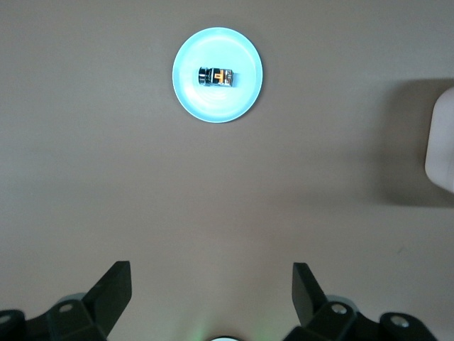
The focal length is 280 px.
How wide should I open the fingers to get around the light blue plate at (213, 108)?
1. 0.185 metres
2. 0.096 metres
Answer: 1.
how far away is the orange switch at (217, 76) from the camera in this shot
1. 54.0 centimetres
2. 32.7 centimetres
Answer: 1.
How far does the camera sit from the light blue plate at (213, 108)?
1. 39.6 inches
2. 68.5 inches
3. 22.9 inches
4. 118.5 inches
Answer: 3.
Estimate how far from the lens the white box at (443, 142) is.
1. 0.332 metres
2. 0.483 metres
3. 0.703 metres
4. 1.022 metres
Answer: 2.
